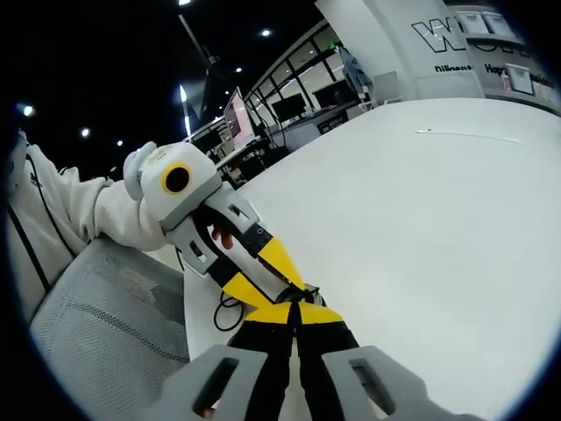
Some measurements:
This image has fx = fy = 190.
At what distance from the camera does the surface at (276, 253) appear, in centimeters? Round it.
roughly 15 centimeters

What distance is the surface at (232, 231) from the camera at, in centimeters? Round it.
roughly 17 centimeters

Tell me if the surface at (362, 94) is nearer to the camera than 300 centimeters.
yes

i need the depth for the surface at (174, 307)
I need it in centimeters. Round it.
roughly 25 centimeters

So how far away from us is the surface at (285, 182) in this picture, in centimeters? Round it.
roughly 44 centimeters

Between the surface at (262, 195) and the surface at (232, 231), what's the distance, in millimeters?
roughly 293 millimeters

